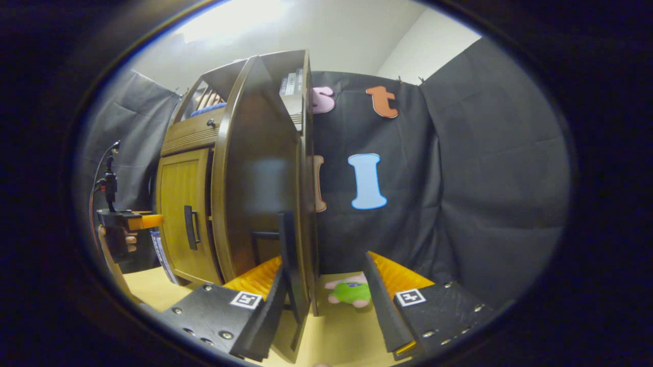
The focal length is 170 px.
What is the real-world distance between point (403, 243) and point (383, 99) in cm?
98.6

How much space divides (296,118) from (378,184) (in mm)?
532

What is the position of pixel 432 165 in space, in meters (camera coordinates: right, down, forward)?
(0.585, -0.139, 0.771)

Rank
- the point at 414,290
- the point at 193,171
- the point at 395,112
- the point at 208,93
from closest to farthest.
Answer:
the point at 414,290 < the point at 193,171 < the point at 208,93 < the point at 395,112

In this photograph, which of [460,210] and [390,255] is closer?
[460,210]

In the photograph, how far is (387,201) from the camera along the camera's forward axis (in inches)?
29.82

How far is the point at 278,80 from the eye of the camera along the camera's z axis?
0.628 metres

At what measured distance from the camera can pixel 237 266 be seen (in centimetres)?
10.9

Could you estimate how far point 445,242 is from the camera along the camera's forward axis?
2.274 feet

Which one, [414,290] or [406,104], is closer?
[414,290]

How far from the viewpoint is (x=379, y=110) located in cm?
83.6

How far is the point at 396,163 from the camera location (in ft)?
2.556

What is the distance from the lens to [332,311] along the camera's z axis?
37.1 centimetres

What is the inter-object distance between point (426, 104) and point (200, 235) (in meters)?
1.416

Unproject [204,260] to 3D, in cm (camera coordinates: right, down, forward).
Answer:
(-36.7, 24.7, 33.5)

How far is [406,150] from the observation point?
0.789 metres

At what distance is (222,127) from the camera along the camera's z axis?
0.374ft

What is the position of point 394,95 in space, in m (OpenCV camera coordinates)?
(0.442, -0.699, 0.861)

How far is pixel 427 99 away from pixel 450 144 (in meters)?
0.457

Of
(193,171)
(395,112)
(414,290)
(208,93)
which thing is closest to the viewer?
(414,290)

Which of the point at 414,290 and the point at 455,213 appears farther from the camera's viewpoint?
the point at 455,213

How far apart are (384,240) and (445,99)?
1.021 meters

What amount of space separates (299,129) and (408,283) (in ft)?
1.348
